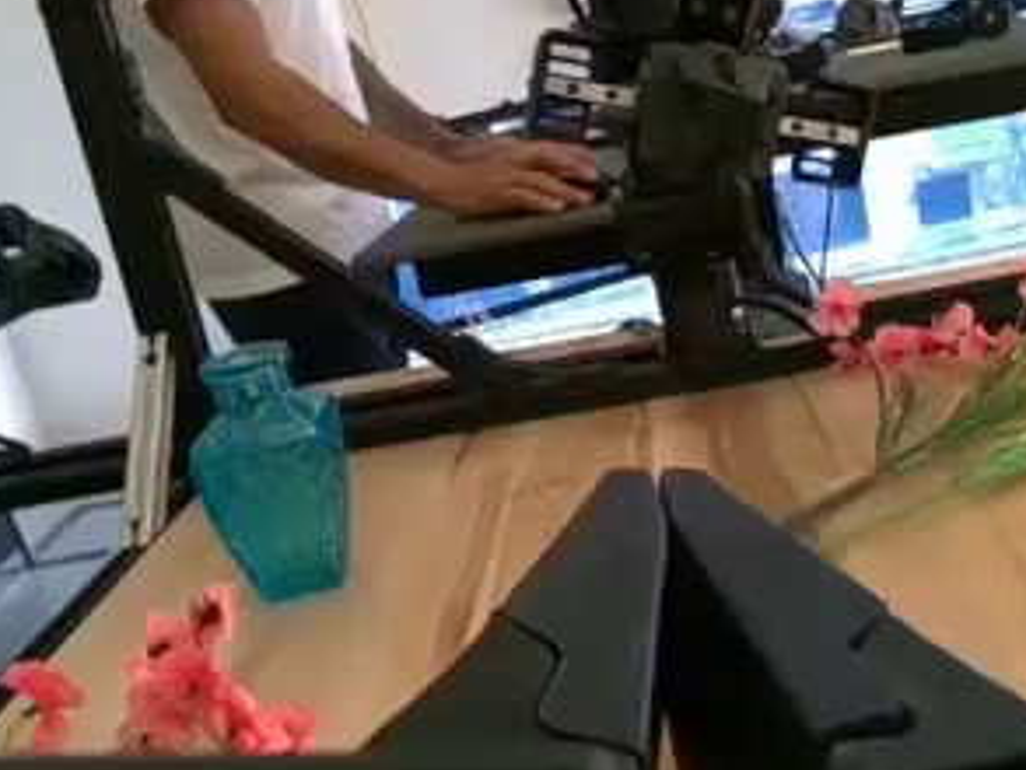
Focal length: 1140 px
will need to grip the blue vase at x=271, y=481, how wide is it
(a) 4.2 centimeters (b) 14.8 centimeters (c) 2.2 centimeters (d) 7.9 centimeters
d
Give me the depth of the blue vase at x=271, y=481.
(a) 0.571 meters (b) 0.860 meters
a
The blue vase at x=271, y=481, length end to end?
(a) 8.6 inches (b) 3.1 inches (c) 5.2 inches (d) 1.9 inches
c
